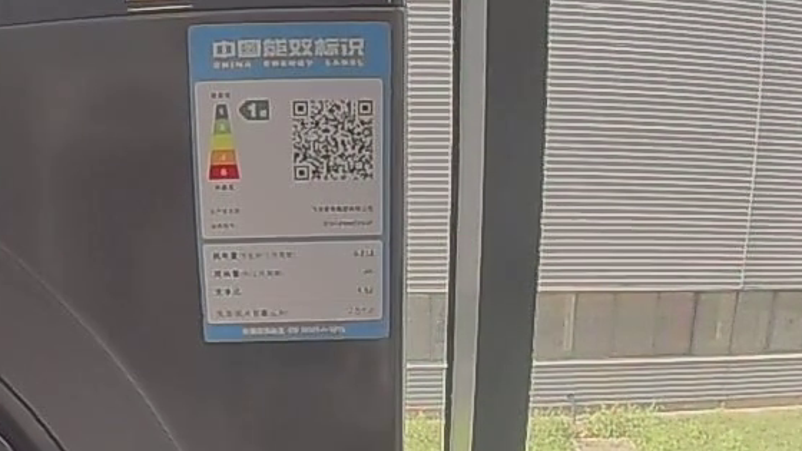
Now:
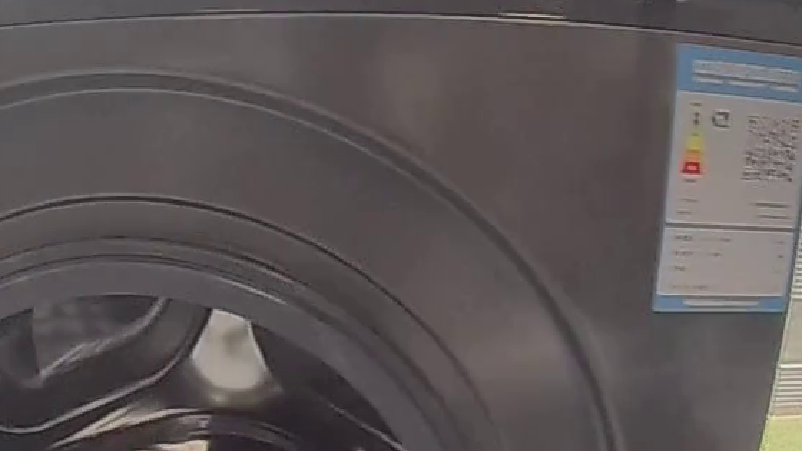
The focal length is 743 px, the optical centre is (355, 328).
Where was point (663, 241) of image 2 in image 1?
[204, 260]
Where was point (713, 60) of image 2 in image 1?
[239, 41]
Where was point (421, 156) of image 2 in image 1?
out of view
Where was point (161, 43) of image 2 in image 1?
out of view
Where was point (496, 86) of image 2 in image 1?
out of view
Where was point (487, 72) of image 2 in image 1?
out of view
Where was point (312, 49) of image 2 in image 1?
out of view
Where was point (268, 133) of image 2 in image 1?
out of view
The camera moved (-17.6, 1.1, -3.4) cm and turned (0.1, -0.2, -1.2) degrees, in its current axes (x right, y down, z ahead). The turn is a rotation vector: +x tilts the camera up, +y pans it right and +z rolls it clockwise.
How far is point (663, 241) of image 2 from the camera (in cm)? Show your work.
Match in image 1: (204, 260)
Lens distortion: too large to triangulate
Depth by eye ≈ 28.9 cm
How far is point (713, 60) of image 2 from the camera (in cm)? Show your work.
Match in image 1: (239, 41)
Lens distortion: too large to triangulate
Depth by eye ≈ 26.6 cm
